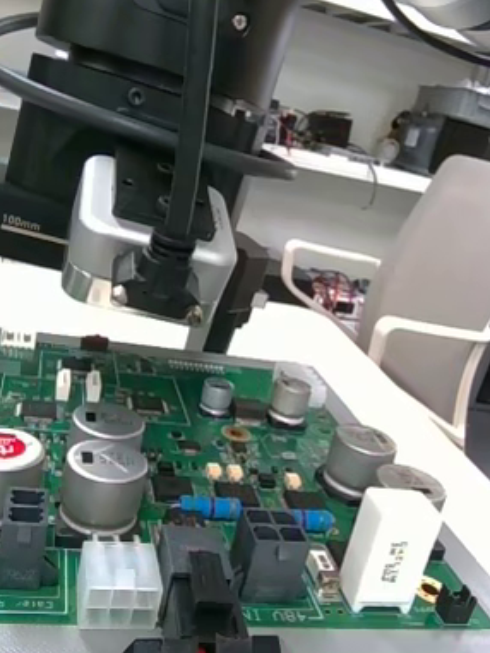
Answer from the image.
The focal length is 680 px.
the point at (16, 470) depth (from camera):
5 in
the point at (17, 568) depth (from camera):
5 in
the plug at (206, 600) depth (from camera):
4 in
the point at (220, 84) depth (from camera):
8 in
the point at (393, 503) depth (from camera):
5 in
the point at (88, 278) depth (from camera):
6 in
